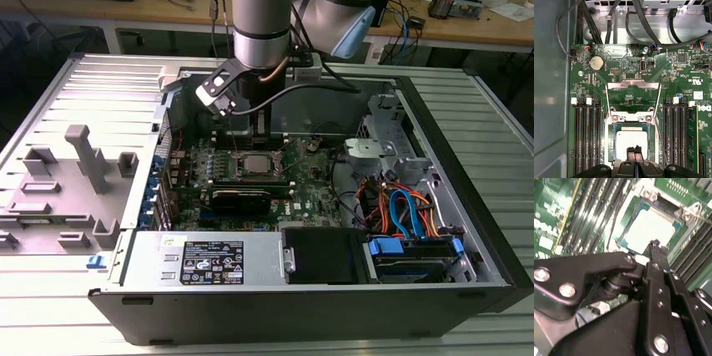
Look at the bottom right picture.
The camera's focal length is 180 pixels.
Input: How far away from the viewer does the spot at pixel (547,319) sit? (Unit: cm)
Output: 7.0 cm
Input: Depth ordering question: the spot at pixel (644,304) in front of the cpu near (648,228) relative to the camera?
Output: Yes
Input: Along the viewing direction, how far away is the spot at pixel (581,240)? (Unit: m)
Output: 0.204 m
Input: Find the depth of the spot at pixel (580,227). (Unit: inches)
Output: 7.7 in
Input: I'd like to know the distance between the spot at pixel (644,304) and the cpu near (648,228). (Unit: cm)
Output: 11.7 cm
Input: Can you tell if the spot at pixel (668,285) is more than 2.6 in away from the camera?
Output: Yes
